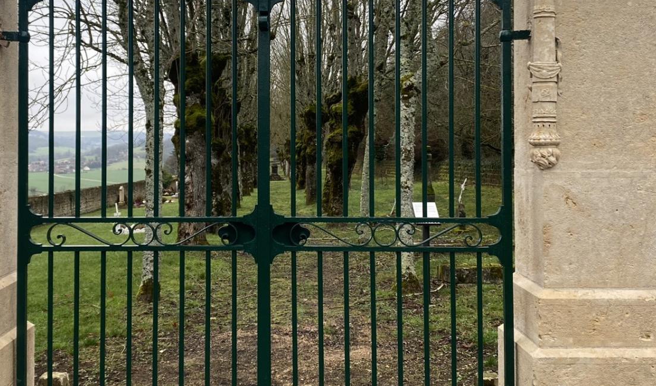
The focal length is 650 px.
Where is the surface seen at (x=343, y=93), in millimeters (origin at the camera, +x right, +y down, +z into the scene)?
(73, -502, 3266)

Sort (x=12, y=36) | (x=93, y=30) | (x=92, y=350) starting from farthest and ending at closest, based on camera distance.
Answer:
(x=93, y=30)
(x=92, y=350)
(x=12, y=36)

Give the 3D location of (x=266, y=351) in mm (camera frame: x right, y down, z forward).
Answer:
(-341, 867, 3609)

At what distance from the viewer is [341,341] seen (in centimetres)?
642

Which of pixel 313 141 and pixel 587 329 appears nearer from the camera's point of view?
pixel 587 329

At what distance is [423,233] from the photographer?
5.66m

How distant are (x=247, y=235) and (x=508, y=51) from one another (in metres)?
1.75

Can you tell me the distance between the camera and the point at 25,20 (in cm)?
340

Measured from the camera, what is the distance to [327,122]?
35.2ft

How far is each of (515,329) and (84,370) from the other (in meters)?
3.81

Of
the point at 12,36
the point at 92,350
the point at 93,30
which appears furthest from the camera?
the point at 93,30

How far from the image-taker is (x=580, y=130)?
337 cm

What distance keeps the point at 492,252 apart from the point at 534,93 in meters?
0.93

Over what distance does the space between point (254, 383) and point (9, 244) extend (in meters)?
2.54

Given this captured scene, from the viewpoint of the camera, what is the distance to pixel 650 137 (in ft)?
11.1

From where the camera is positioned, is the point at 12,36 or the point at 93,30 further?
the point at 93,30

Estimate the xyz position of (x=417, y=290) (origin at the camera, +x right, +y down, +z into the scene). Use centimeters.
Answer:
(106, 118, 808)

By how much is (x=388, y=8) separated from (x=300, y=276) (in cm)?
424

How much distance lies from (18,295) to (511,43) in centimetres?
307

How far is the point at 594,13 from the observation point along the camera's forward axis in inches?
131

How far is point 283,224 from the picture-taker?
142 inches

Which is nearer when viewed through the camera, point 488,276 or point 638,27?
point 638,27

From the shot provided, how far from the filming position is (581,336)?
3403mm
